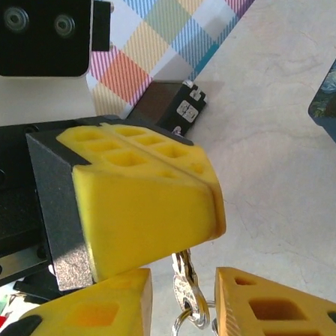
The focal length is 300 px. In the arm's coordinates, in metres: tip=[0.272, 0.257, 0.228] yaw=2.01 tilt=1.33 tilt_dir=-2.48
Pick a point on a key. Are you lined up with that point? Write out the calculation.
Key: at (183, 280)
Where the gripper would land if it went straight down: (182, 284)
Offset right in the image ≈ 0.000 m
Offset up in the image ≈ 0.001 m
Image right, in the arm's axes = (cos(yaw), sin(yaw)) = (cos(2.01), sin(2.01)) = (-0.425, 0.905)
Image up, in the arm's axes = (-sin(yaw), cos(yaw)) = (-0.905, -0.425)
Move = offset right × image right + offset up × image up = 0.000 × (-0.425, 0.905) + 0.001 × (-0.905, -0.425) = (-0.001, 0.000) m
Target = tip + move = (0.272, 0.257) + (-0.001, 0.000) = (0.271, 0.257) m
Distance to move = √((-0.001)² + 0.000²) = 0.001 m
Lined up (within 0.02 m)? 0.001 < 0.02, so yes
